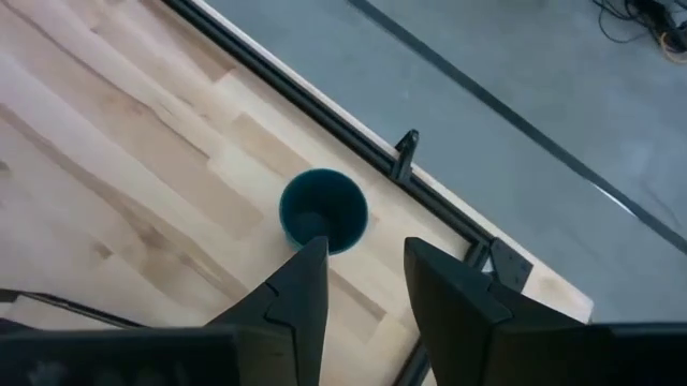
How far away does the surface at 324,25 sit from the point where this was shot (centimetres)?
161.6
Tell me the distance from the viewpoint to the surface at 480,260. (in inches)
17.2
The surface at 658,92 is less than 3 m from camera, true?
yep
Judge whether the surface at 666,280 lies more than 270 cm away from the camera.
nope
